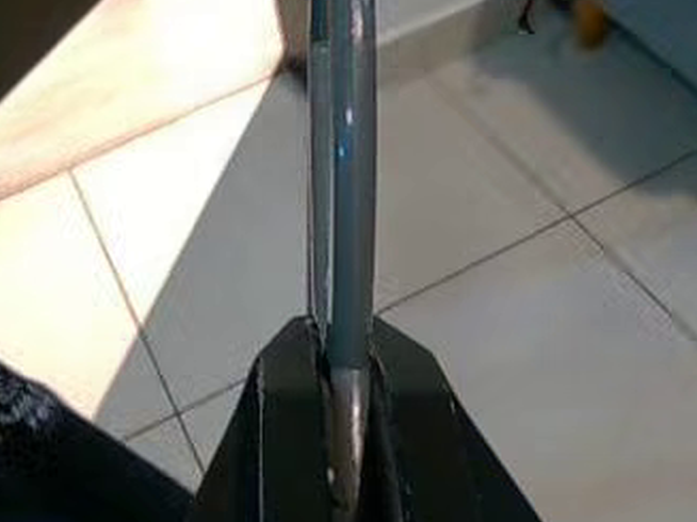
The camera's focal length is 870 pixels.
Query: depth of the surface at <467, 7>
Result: 1190 millimetres
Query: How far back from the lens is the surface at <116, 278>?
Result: 1113 millimetres
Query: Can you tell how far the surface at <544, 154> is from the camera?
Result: 1153 millimetres
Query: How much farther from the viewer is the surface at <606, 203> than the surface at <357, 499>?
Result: 1015 millimetres
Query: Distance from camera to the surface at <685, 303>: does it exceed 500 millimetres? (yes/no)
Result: Yes
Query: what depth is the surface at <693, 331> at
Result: 983 millimetres
